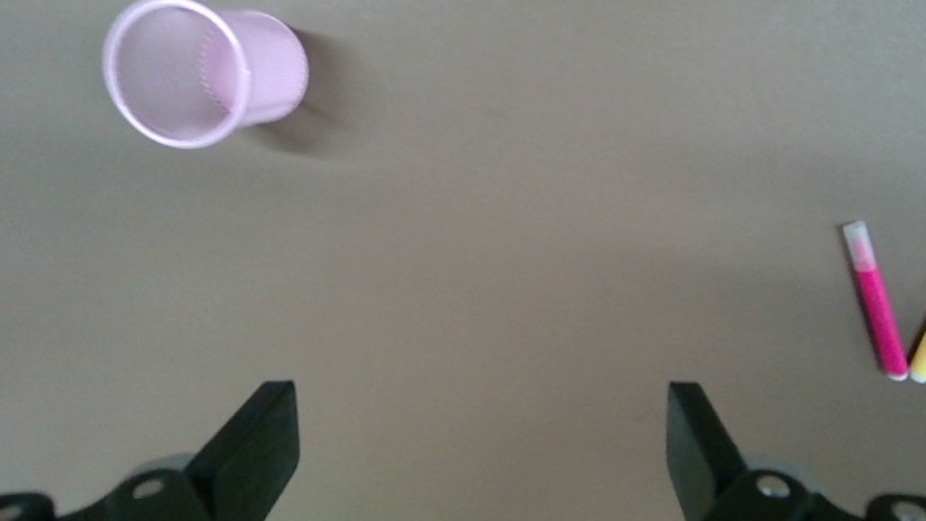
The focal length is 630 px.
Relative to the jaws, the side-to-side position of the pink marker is twenty-seven centimetres to the right.
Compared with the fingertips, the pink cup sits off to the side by twenty-three centimetres to the left.
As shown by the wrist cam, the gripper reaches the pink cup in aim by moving up.
